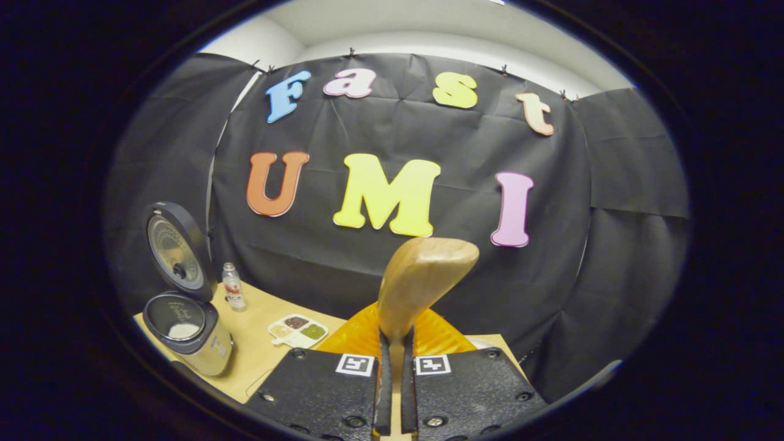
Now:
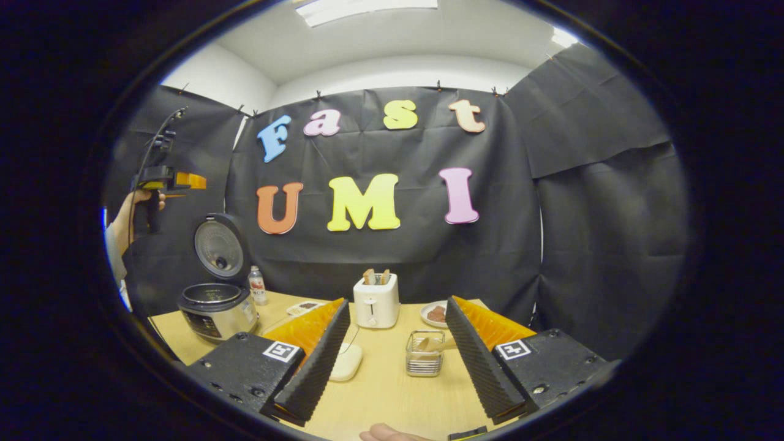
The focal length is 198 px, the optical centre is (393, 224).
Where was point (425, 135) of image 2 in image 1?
[484, 122]
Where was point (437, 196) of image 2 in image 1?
[487, 205]
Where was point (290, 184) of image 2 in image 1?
[292, 153]
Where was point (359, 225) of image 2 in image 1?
[377, 224]
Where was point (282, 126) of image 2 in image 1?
[297, 82]
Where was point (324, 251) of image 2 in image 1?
[326, 250]
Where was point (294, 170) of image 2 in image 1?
[301, 136]
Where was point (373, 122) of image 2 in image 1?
[418, 91]
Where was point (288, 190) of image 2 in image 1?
[289, 160]
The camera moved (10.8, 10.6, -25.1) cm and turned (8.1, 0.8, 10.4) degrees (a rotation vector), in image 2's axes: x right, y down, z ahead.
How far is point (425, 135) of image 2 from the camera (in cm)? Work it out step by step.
Match in image 1: (484, 122)
Lens distortion: too large to triangulate
Estimated depth ≈ 99.0 cm
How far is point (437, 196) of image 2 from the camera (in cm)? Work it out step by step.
Match in image 1: (487, 205)
Lens distortion: too large to triangulate
Estimated depth ≈ 92.5 cm
